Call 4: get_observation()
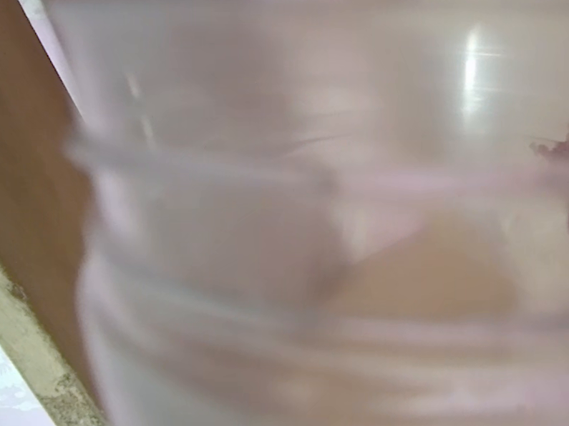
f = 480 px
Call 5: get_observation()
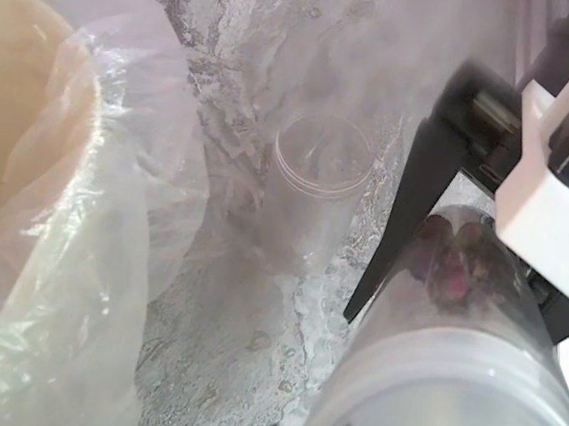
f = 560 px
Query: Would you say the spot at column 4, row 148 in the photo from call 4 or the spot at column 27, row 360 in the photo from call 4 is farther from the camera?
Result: the spot at column 4, row 148 in the photo from call 4
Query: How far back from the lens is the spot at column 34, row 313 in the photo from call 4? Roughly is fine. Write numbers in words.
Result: twenty-one centimetres
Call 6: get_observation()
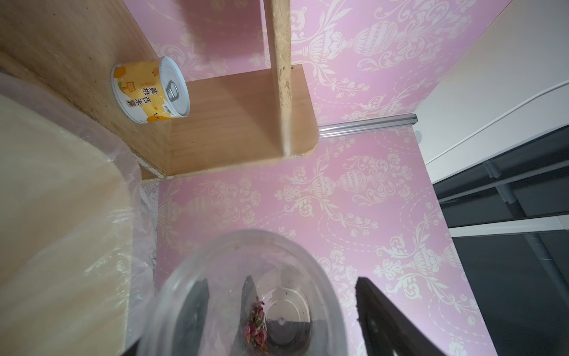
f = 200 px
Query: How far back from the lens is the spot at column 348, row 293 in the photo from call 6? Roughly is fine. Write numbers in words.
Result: sixty-two centimetres
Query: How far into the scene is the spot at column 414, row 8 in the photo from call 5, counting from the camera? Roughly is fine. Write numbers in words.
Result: fifty-nine centimetres
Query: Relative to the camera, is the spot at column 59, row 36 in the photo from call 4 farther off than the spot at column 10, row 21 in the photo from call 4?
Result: yes
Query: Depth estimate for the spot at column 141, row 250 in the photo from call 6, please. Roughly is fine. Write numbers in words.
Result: eighteen centimetres
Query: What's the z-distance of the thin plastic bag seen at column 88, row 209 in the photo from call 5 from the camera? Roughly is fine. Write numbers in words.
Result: seventeen centimetres
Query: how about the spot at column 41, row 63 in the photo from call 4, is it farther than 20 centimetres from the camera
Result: yes
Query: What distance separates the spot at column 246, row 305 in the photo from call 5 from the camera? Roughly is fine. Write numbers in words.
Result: forty-four centimetres
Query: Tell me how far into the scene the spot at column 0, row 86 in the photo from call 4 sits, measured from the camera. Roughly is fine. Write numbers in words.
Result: twenty-eight centimetres
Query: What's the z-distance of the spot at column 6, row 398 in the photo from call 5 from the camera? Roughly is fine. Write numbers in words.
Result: fifteen centimetres
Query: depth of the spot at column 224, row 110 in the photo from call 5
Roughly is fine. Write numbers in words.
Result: fifty centimetres
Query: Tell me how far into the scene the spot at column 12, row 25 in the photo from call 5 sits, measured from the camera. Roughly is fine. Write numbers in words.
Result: twenty centimetres
